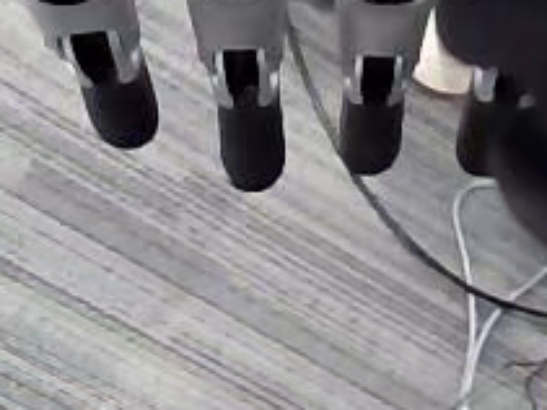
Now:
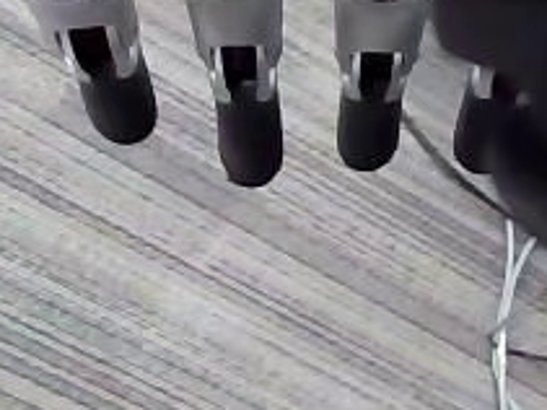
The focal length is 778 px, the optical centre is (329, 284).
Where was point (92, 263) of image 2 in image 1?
[50, 334]
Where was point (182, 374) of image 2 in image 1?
out of view
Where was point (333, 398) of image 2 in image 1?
out of view
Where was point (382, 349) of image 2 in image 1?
out of view
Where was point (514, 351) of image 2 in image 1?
out of view
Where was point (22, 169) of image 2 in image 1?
out of view
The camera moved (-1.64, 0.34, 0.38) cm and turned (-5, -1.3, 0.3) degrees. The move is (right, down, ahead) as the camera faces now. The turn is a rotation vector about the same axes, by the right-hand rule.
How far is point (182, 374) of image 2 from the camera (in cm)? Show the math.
In image 1: out of view, so can't triangulate
Estimated depth ≈ 56.6 cm
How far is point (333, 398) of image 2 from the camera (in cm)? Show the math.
In image 1: out of view, so can't triangulate
Estimated depth ≈ 59.7 cm
